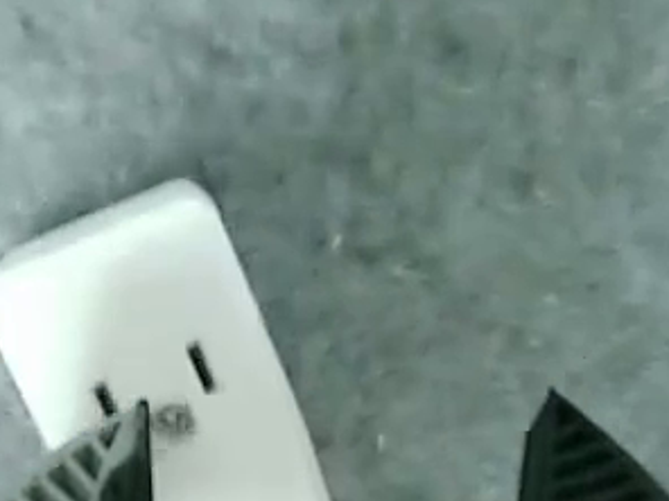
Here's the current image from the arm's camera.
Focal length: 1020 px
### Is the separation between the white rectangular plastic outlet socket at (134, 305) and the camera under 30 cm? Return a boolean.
true

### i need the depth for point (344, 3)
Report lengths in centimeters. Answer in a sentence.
Point (344, 3) sits about 14 cm away.

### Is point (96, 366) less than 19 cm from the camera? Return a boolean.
true

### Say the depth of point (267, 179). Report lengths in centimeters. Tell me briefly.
About 14 cm from the camera.

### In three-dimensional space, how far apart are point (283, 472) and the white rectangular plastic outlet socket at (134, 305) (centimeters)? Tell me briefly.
Somewhere around 3 cm.

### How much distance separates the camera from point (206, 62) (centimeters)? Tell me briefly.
Estimated at 13 cm.

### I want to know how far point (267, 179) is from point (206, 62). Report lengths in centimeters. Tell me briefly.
About 2 cm.

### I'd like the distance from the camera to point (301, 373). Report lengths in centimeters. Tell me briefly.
Somewhere near 14 cm.

